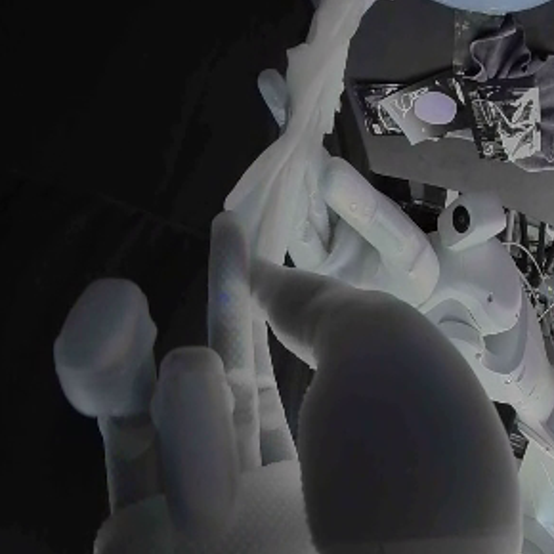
Query: Which is nearest the camera out of the surface at (x=413, y=106) and the surface at (x=170, y=262)?
Result: surface at (x=413, y=106)
Query: Need depth of the surface at (x=430, y=115) from the camera. In centimeters, please.
Result: 44.1
Query: How much is the distance from the surface at (x=159, y=132) to the surface at (x=356, y=90) in centimeters?
Result: 39.9
Query: If I'm looking through this camera, how far away is the surface at (x=151, y=218) in centimeters?
Result: 51.4
Query: depth from camera for the surface at (x=407, y=128)
In centimeters, please.
Result: 50.4
Query: Give me the depth of the surface at (x=159, y=132). In centimeters, please.
Result: 48.7
Query: If you measured straight from the surface at (x=151, y=218) to the surface at (x=170, y=262) with a ruler, what would you get in centimeters?
Result: 9.8
